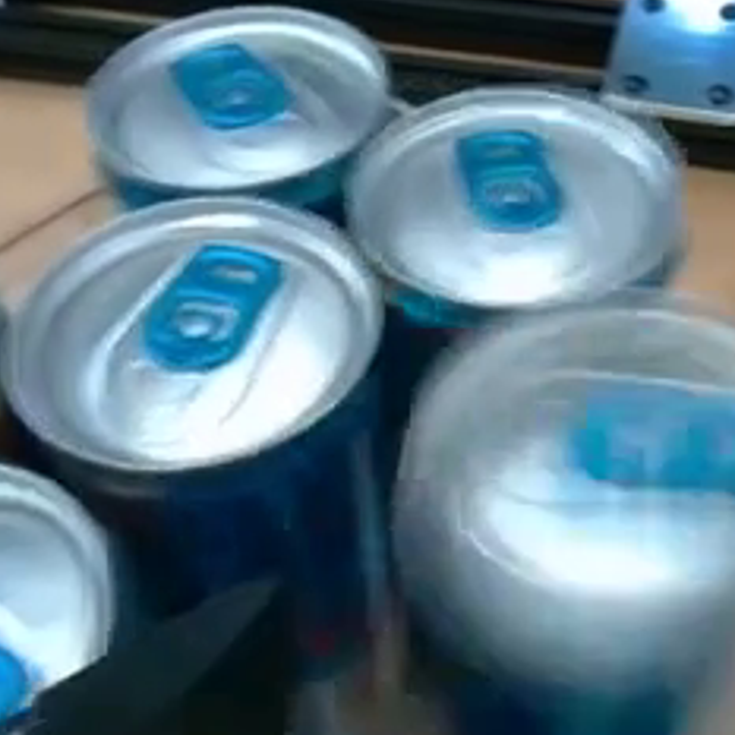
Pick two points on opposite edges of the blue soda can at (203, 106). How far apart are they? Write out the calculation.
Real size: about 4.4 cm
Edges: (86, 99), (388, 118)
Size in pixels = sqrt((388 - 86)^2 + (118 - 99)^2) = 303 px
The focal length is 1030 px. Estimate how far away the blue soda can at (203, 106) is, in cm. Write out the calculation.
Distance = focal length * real size / size in pixels = 1030 * 4.4 / 303 = 15.0 cm
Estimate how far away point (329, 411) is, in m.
0.112
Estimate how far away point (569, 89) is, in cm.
35.6
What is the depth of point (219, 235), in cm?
12.7
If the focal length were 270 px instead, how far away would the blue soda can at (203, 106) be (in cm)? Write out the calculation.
Distance = focal length * real size / size in pixels = 270 * 4.4 / 303 = 3.9 cm
